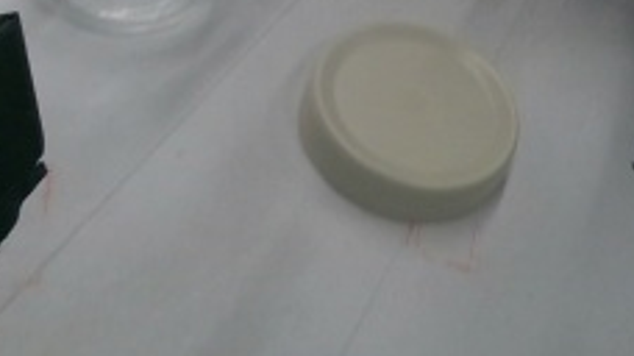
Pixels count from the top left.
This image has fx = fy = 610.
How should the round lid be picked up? Grip it by opposite sides of its rim.
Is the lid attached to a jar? No, the lid is lying loose on the white surface.
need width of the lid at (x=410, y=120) 79 mm.
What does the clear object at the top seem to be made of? It seems to be made of clear glass or plastic.
